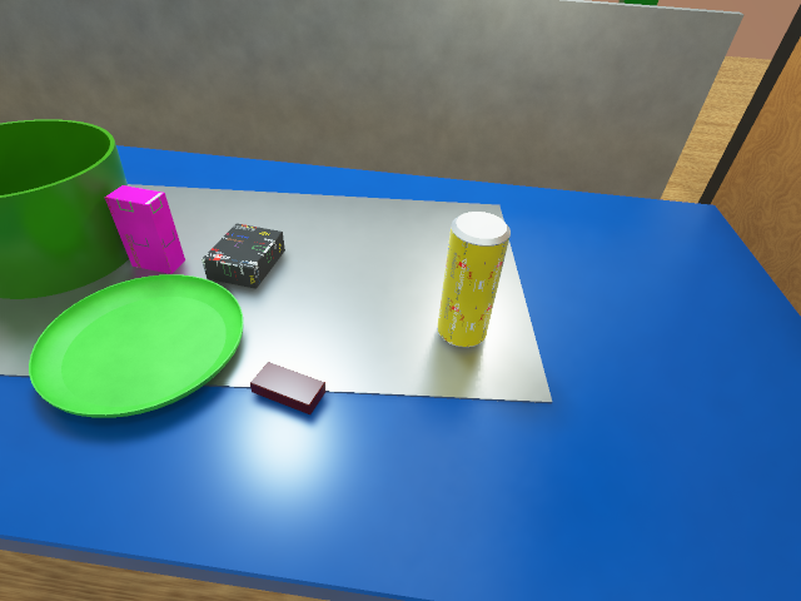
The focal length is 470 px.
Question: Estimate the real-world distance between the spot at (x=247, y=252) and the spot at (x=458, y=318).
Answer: Around 260 millimetres.

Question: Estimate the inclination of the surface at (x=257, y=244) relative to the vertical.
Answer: Around 90°.

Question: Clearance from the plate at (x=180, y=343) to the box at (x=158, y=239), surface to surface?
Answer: Around 24 millimetres.

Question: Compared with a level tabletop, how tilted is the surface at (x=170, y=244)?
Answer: Around 90°.

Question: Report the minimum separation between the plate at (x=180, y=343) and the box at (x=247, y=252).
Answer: Around 19 millimetres.

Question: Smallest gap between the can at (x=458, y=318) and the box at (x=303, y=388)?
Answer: Around 133 millimetres.

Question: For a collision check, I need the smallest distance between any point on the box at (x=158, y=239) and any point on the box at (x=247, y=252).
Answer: Around 43 millimetres.

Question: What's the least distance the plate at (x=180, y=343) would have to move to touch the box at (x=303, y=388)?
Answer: Around 32 millimetres.

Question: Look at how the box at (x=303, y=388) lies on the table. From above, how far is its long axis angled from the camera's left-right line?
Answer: Around 22°.

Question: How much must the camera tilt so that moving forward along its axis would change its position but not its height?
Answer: Around 41°.

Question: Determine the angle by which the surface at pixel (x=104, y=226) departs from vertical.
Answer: Around 4°.

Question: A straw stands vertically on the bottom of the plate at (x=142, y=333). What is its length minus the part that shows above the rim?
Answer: Around 16 millimetres.

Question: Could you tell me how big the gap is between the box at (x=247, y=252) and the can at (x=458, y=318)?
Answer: Around 212 millimetres.

